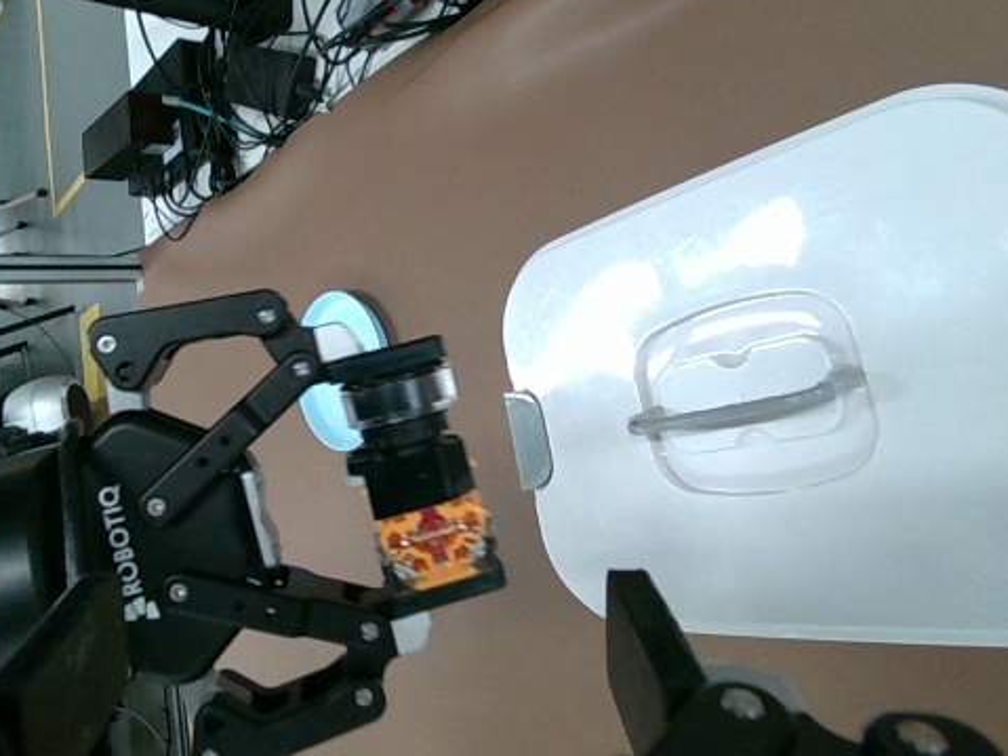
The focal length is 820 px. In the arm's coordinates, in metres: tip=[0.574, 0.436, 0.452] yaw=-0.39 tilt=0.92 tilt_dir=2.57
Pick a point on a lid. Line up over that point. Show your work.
Lid: pixel (855, 411)
Going straight down, the gripper lands at: (939, 427)
Offset right in the picture ≈ -0.035 m
Offset up in the picture ≈ 0.004 m
Picture right, in the arm's axes = (cos(yaw), sin(yaw)) = (cos(-0.39), sin(-0.39)) = (0.925, -0.380)
Picture up, in the arm's axes = (-sin(yaw), cos(yaw)) = (0.380, 0.925)
Move = offset right × picture right + offset up × picture up = -0.035 × (0.925, -0.380) + 0.004 × (0.380, 0.925) = (-0.031, 0.017) m
Target = tip + move = (0.574, 0.436) + (-0.031, 0.017) = (0.543, 0.453) m
Length of the move = √((-0.031)² + 0.017²) = 0.035 m
Lined up already (within 0.02 m)? 0.035 ≥ 0.02, so no
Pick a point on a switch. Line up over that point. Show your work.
Switch: pixel (436, 542)
Going straight down, the gripper lands at: (939, 427)
Offset right in the picture ≈ -0.053 m
Offset up in the picture ≈ -0.014 m
Picture right, in the arm's axes = (cos(yaw), sin(yaw)) = (cos(-0.39), sin(-0.39)) = (0.925, -0.380)
Picture up, in the arm's axes = (-sin(yaw), cos(yaw)) = (0.380, 0.925)
Move = offset right × picture right + offset up × picture up = -0.053 × (0.925, -0.380) + (-0.014) × (0.380, 0.925) = (-0.054, 0.007) m
Target = tip + move = (0.574, 0.436) + (-0.054, 0.007) = (0.520, 0.443) m
Length of the move = √((-0.054)² + 0.007²) = 0.054 m
Lined up already (within 0.02 m)? 0.054 ≥ 0.02, so no
